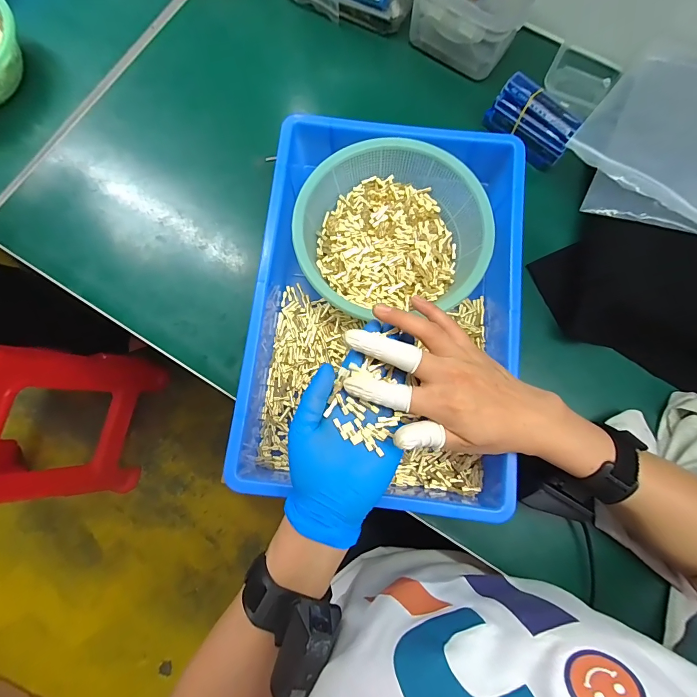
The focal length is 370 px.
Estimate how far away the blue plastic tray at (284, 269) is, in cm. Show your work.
Edge pixels: (382, 124), (382, 508)
True size: about 38.0 cm
Size in pixels = 508 - 124 = 384 px
Distance from the camera = focal length * true size / size in pixels = 370 * 38.0 / 384 = 36.6 cm
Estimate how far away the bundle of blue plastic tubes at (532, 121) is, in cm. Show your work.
Edge pixels: (497, 96), (564, 151)
True size: about 9.7 cm
Size in pixels = sqrt((564 - 497)^2 + (151 - 96)^2) = 87 px
Distance from the camera = focal length * true size / size in pixels = 370 * 9.7 / 87 = 41.3 cm
